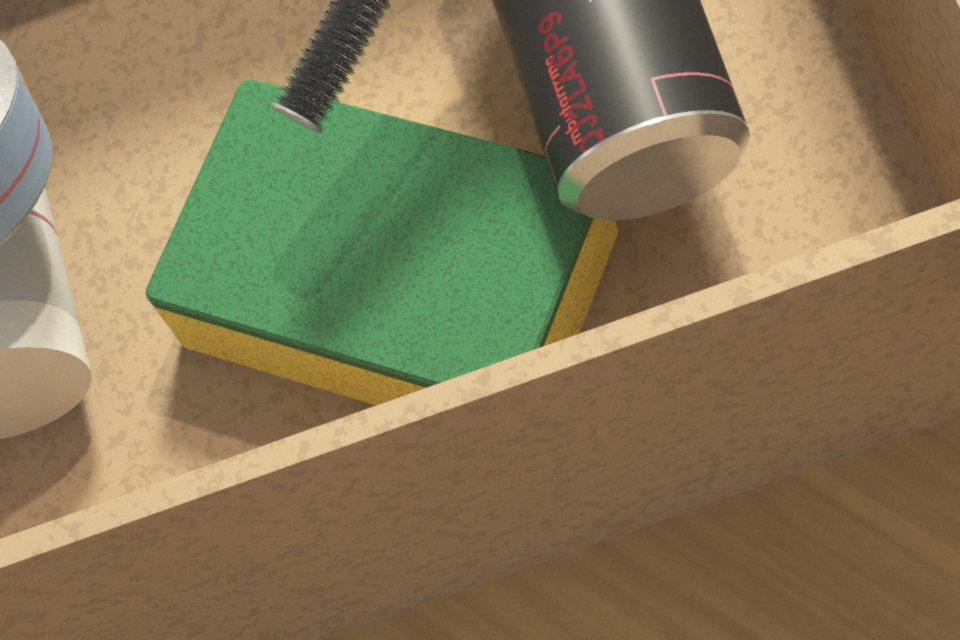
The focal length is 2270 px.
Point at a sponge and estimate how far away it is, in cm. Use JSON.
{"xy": [372, 251], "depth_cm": 62.8}
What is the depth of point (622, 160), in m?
0.581
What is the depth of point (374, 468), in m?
0.534
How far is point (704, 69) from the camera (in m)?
0.587
